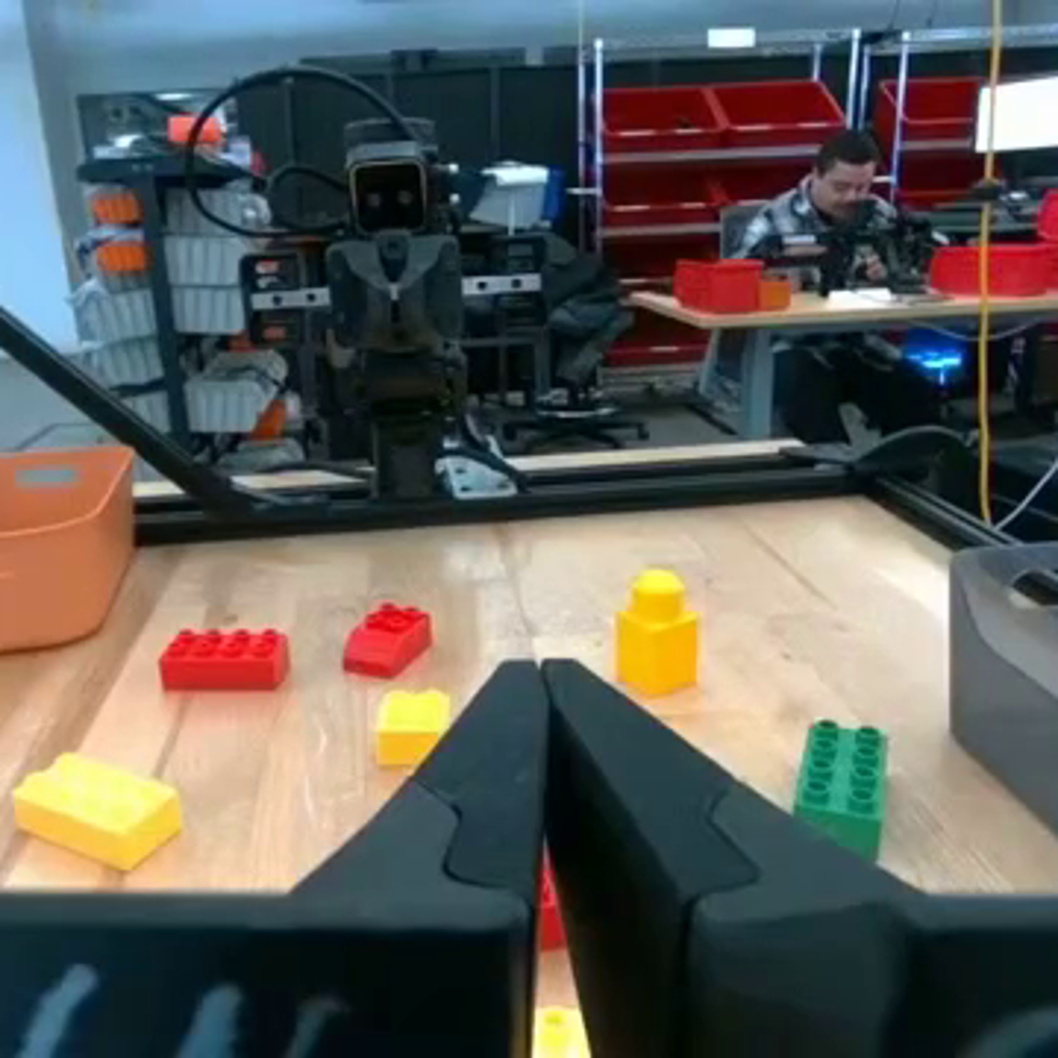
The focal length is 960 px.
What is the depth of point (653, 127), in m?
3.761
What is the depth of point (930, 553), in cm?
63.4
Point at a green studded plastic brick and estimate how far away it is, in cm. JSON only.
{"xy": [839, 803], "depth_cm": 36.0}
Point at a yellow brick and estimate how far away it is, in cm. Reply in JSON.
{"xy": [95, 809], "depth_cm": 38.1}
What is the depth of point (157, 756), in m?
0.454
